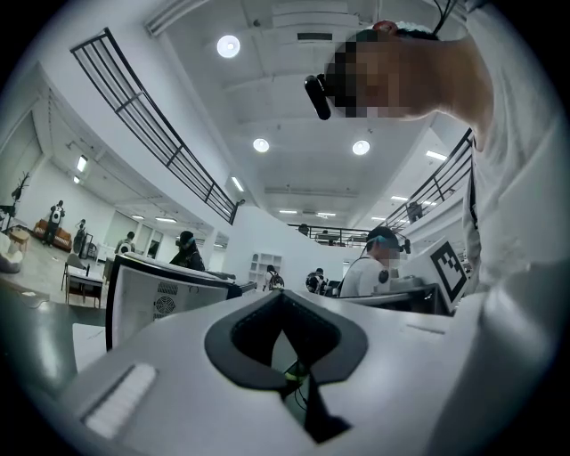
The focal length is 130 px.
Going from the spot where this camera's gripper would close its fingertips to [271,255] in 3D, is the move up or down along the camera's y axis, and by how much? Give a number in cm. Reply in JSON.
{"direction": "down", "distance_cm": 98.7}

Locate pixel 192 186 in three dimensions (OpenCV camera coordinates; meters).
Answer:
(-2.393, -1.002, 3.213)

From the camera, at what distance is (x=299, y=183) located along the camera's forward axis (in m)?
6.46

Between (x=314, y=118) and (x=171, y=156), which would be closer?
(x=171, y=156)

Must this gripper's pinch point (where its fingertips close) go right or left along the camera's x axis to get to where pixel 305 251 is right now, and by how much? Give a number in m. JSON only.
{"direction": "right", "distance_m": 0.788}

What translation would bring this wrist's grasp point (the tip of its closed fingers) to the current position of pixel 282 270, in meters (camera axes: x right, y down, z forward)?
(0.066, 1.420, 3.915)

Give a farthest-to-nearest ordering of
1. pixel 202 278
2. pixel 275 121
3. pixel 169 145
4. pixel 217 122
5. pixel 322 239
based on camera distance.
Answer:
pixel 322 239, pixel 275 121, pixel 217 122, pixel 169 145, pixel 202 278

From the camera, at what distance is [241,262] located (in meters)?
4.27

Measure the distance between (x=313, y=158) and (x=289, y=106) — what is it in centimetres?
224.6

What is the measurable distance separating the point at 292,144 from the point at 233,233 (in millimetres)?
4044

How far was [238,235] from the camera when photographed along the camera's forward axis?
186.38 inches

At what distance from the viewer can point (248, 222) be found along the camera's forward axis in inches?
193.79

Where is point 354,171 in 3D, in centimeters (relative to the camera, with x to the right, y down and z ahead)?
(314.9, -221.6, 508.3)

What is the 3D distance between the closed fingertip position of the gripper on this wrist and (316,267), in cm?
424.2

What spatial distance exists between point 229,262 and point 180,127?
4.21 meters

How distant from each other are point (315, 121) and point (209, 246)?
207.29 inches

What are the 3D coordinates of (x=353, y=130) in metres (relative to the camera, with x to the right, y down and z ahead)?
(2.432, -3.104, 3.612)

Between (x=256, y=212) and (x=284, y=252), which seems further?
(x=256, y=212)

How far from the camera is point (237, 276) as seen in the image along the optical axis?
4.08 metres

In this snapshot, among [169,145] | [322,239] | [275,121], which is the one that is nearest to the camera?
[169,145]

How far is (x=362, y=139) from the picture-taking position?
3.75 m

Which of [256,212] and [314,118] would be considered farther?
[256,212]

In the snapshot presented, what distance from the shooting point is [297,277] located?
389.6 centimetres

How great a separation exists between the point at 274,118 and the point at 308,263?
4.93m

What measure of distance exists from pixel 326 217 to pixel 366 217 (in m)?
2.61

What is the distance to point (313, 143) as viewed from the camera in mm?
4470

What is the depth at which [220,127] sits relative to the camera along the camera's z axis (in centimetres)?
358.2
